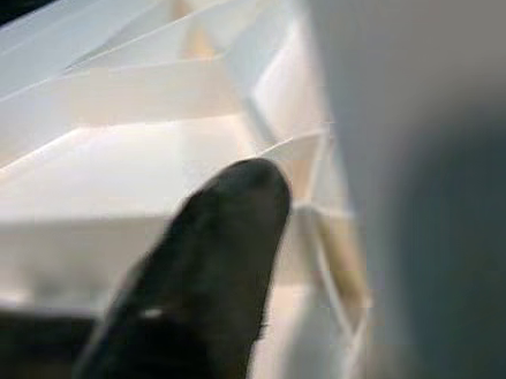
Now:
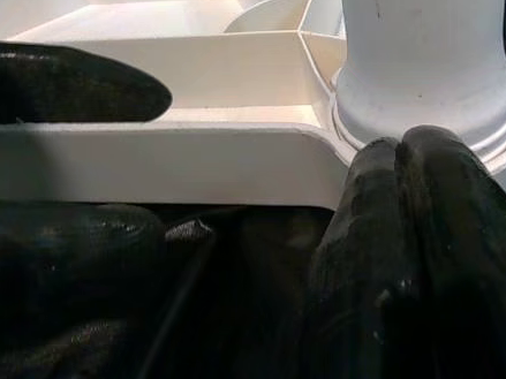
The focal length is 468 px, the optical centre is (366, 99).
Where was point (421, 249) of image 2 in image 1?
on the gripper
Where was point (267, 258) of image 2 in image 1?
out of view
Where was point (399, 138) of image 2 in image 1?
out of view
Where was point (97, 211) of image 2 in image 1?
out of view
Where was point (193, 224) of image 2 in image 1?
out of view
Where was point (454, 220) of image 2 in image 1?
on the gripper
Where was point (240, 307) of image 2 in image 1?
out of view
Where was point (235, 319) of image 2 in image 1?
out of view
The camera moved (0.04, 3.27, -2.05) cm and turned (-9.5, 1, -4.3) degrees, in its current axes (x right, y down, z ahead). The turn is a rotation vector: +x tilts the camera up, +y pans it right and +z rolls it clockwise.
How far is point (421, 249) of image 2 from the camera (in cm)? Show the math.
In image 1: it moves with the camera, so can't triangulate
Depth by eye ≈ 6.2 cm
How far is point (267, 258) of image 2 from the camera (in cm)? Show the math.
In image 1: out of view, so can't triangulate
Depth by eye ≈ 14.0 cm
